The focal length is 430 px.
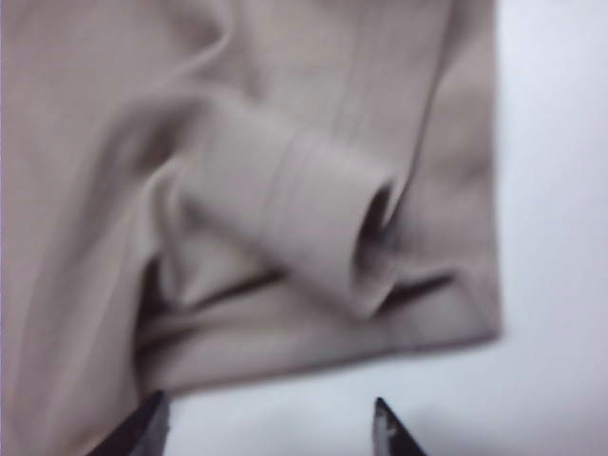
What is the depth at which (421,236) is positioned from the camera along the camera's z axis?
0.413 feet

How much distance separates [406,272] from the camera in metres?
0.126

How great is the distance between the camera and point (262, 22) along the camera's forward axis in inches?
5.74

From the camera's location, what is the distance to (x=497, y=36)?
0.409ft

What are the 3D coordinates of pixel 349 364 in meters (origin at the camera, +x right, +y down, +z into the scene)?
(0.012, 0.042, 0.132)

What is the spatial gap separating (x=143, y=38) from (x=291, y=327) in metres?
0.118

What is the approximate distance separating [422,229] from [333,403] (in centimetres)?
5.9

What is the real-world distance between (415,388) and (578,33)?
10.9 cm

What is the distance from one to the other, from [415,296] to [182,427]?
0.092m

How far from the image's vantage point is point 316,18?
141 millimetres

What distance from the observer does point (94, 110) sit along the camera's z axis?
0.165 metres

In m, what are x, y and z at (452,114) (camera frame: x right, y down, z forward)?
(0.042, -0.033, 0.127)

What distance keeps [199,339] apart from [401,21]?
0.387 feet

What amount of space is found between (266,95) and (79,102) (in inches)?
3.07

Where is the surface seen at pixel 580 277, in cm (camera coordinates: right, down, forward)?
(7.0, 1.3, 11.2)

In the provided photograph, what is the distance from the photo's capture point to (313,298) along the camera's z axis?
13.2cm

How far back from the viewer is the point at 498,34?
0.125 m

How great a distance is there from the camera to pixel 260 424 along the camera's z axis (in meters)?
0.139
